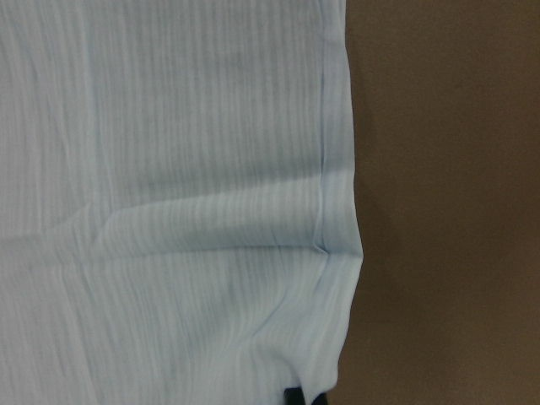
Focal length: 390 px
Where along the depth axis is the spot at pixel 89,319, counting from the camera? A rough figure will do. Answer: 8 inches
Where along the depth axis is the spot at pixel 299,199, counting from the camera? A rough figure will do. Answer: 7 inches
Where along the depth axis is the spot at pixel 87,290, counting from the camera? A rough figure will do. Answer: 8 inches
